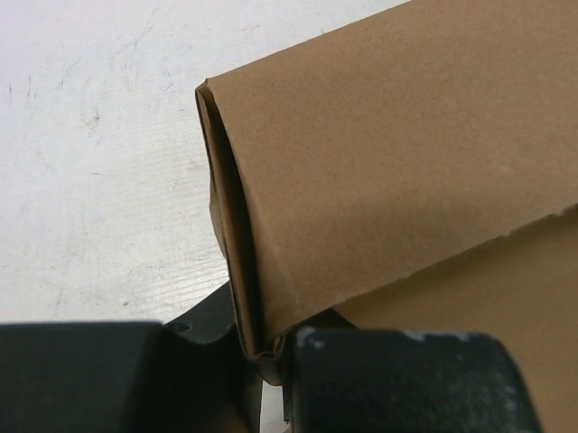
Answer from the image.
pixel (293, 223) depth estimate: 8 cm
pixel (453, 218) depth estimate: 8 cm
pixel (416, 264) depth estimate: 7 cm
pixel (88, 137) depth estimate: 27 cm
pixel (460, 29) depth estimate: 10 cm
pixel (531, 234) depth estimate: 22 cm
